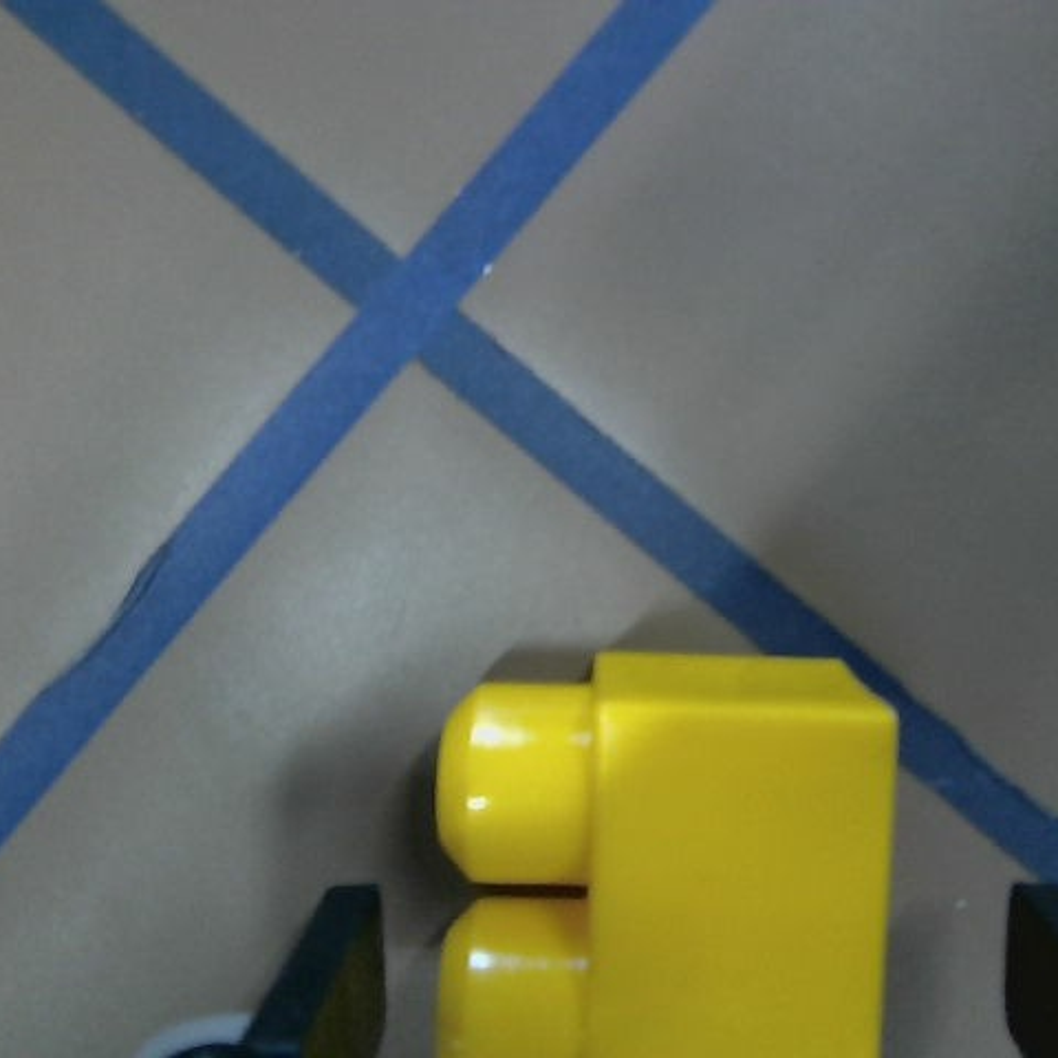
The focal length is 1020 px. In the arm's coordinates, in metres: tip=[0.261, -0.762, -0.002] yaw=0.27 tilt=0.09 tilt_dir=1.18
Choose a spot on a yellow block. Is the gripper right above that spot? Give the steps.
Yellow block: pixel (706, 860)
Spot straight below the gripper: (702, 899)
Gap right in the picture ≈ -0.002 m
Gap up in the picture ≈ 0.017 m
Picture right, in the arm's axes = (cos(yaw), sin(yaw)) = (cos(0.27), sin(0.27)) = (0.964, 0.267)
Picture up, in the arm's axes = (-sin(yaw), cos(yaw)) = (-0.267, 0.964)
Move = gap right × picture right + gap up × picture up = -0.002 × (0.964, 0.267) + 0.017 × (-0.267, 0.964) = (-0.006, 0.016) m
Goal = tip + move = (0.261, -0.762) + (-0.006, 0.016) = (0.255, -0.746) m
Distance to move = √((-0.006)² + 0.016²) = 0.017 m
Lined up (within 0.02 m)? 0.017 < 0.02, so yes
